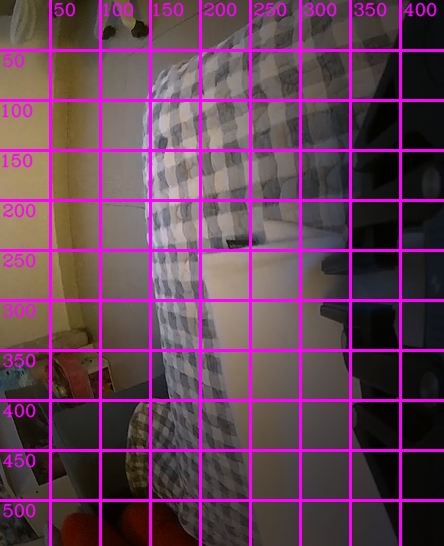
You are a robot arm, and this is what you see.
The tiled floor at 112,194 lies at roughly 1456 mm from the camera.
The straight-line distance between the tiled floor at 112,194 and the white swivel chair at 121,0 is 831 mm.
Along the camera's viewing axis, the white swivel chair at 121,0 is 940 mm out.
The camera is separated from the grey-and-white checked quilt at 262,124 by 222 mm.
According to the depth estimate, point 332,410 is 198 mm from the camera.
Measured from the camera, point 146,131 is 348 mm away.
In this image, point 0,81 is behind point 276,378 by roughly 1233 mm.
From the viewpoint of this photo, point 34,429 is 1582 mm away.
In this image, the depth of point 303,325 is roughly 199 mm.
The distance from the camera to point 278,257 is 198 mm.
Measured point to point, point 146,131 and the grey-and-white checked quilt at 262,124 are 174 mm apart.
